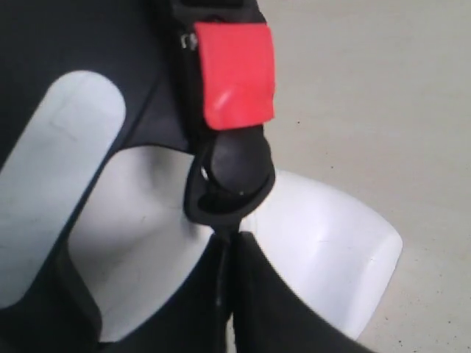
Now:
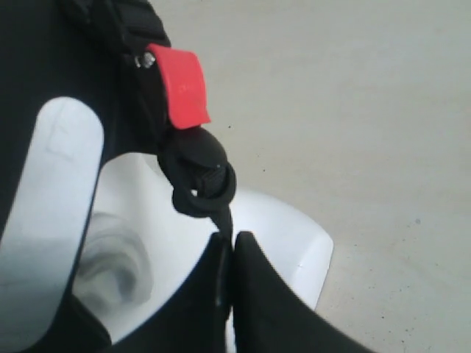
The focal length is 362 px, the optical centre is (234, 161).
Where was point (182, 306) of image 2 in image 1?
on the gripper
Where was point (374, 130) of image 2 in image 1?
[457, 137]
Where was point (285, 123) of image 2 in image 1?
[359, 122]
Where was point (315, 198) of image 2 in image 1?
[385, 198]
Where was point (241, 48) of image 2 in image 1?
[318, 46]
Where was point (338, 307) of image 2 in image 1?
[401, 307]
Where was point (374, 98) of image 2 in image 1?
[458, 105]
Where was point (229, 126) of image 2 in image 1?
[298, 122]
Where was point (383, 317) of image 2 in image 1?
[449, 322]
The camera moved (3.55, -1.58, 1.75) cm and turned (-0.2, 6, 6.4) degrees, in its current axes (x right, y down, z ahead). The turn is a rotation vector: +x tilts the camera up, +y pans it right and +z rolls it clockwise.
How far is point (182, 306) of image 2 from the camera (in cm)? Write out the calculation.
Same point in image 1: it moves with the camera, so can't triangulate
Estimated depth ≈ 7.5 cm
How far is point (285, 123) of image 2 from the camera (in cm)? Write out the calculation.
Same point in image 1: (359, 122)
Lens distortion: small
Without the rotation = (359, 122) rotated by (0.2, -6, -6.4) degrees = (313, 111)
Disparity in x = 313 - 285 = 28 px
Pixels from centre = 313 - 234 = 79 px
Depth = (focal length * move right - pixels from centre * move ahead) / disparity = (362 * 3.55 - 79 * 1.75) / 28 = (1285.1 - 138.25) / 28 = 1146.85 / 28 = 41.0 cm
